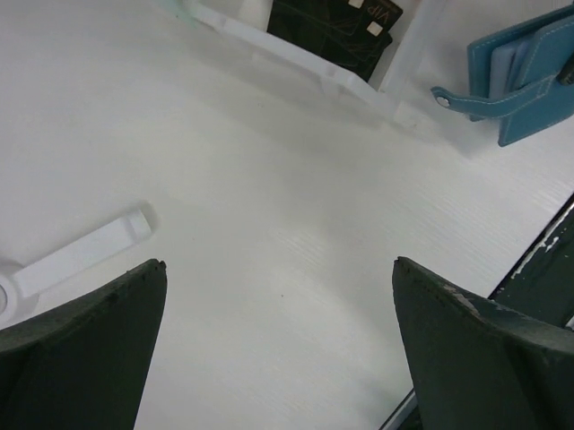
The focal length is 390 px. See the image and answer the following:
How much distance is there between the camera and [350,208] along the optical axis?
0.357 metres

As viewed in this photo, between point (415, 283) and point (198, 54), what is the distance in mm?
321

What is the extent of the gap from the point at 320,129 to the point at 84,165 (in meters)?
0.239

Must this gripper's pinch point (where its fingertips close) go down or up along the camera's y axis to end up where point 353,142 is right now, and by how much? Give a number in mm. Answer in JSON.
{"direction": "up", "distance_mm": 84}

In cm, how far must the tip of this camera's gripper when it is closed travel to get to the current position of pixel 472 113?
19.5

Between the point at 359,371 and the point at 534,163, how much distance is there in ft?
0.800

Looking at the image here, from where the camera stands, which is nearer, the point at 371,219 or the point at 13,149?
the point at 371,219

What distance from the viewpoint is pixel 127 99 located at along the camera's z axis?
0.376 meters

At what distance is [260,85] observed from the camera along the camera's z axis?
35.7 centimetres

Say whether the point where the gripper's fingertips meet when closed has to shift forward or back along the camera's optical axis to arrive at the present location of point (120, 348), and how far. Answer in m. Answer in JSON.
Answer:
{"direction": "back", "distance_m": 0.043}

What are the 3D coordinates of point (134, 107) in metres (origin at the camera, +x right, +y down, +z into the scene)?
(-0.149, -0.105, 0.376)

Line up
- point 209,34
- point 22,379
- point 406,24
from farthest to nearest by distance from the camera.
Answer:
point 209,34, point 406,24, point 22,379

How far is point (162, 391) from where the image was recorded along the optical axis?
40.0 cm

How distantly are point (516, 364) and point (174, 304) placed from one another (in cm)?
36.1

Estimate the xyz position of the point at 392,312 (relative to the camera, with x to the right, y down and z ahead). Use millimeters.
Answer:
(98, 90, 361)

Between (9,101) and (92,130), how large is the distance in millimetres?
99

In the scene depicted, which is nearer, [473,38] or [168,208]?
[473,38]

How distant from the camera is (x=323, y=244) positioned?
36.3cm

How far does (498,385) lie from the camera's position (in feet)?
0.247

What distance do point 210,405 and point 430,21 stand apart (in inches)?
15.92

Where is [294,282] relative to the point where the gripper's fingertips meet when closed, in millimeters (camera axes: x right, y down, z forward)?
(11, 45, 221)

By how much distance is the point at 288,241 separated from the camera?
36.8 centimetres

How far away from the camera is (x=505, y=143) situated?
0.967ft

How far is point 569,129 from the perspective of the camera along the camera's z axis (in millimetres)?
326

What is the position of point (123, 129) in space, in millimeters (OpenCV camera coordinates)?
(-161, -84, 380)

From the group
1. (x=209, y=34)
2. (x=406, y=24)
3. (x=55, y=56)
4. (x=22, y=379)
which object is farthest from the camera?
(x=55, y=56)

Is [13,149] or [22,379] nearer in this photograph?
[22,379]
